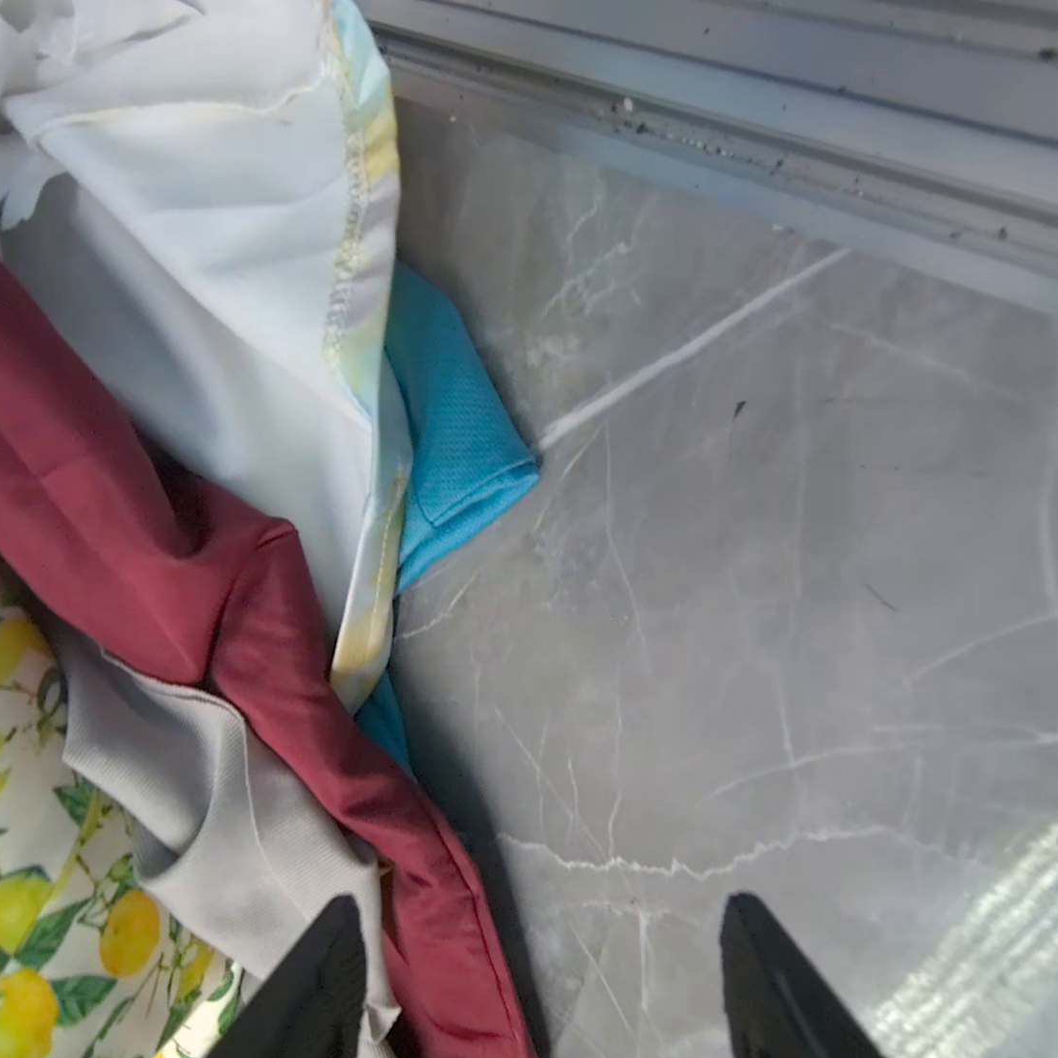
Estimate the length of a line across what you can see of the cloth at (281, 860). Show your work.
Actual span ≈ 5.0 cm
Edges: (192, 928), (332, 822)
Apparent span = √((332 - 192)² + (928 - 822)²) = 176 px
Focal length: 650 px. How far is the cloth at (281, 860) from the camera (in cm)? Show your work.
Distance from the camera = focal length · actual span / apparent span = 650 · 5.0 / 176 = 18.5 cm
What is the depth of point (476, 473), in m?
0.171
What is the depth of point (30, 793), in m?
0.166
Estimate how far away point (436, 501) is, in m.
0.176
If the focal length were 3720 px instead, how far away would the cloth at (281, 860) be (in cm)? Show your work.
Distance from the camera = focal length · actual span / apparent span = 3720 · 5.0 / 176 = 105.7 cm
